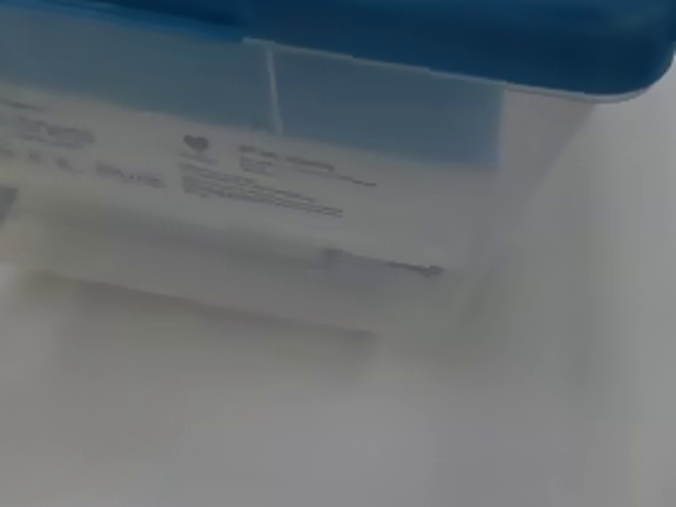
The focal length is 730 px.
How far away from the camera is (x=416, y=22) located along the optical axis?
170 mm

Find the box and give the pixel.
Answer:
(245, 191)

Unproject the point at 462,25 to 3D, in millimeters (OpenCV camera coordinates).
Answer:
(29, -53, 169)

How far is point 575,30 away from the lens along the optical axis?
0.165m

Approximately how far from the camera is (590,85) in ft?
0.576

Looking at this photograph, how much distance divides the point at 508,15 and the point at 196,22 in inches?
2.96

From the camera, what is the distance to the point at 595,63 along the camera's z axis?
170 millimetres

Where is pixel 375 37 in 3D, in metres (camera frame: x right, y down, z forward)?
(0.009, -0.052, 0.175)

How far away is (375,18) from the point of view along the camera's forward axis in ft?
0.563

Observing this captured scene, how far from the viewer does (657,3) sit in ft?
0.544

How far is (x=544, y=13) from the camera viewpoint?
16.5 centimetres

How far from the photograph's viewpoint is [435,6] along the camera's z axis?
16.7 centimetres
